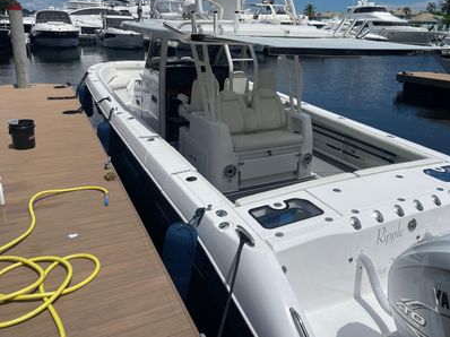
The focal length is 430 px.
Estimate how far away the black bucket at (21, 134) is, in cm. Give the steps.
Edge pixels: (21, 118), (21, 150)
Real size ≈ 33.8 cm
Apparent size = 150 - 118 = 32 px
Depth = focal length × real size / apparent size = 430 × 33.8 / 32 = 454.2 cm
